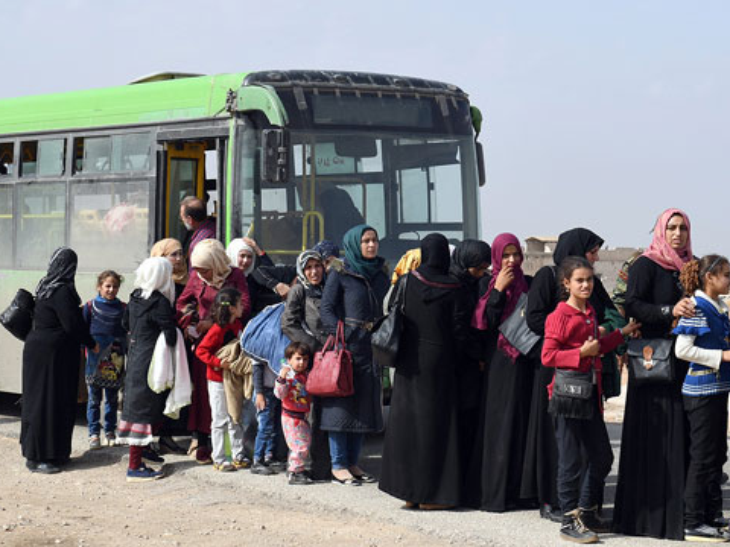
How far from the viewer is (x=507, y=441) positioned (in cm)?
896

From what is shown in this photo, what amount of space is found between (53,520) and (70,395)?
231 cm

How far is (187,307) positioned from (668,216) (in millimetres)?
4019

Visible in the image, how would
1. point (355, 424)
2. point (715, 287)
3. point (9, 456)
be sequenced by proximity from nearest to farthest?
point (715, 287)
point (355, 424)
point (9, 456)

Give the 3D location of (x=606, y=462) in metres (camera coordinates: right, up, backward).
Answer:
(1.34, -1.05, -8.27)

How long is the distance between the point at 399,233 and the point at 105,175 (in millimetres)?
2668

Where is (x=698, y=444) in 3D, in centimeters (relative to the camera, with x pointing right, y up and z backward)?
(182, -93, -813)

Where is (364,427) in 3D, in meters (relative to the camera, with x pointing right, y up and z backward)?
(0.00, -1.05, -10.13)

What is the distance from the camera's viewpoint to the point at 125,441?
36.2ft

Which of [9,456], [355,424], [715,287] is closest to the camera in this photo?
[715,287]

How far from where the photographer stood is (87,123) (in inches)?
521

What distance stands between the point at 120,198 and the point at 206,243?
2185mm

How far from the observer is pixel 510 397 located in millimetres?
8940

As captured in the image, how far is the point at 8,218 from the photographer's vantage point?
13.9 metres

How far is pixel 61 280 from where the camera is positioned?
11.3 metres

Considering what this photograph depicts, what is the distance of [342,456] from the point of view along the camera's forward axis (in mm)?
10259

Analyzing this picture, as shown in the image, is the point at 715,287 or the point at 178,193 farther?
the point at 178,193

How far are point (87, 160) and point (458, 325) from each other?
5.17m

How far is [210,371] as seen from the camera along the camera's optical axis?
10.8 m

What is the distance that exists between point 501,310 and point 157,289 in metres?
2.84

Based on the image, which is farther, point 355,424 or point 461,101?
point 461,101

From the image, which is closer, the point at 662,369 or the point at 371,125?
the point at 662,369

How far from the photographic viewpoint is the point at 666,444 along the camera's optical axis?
8198 millimetres
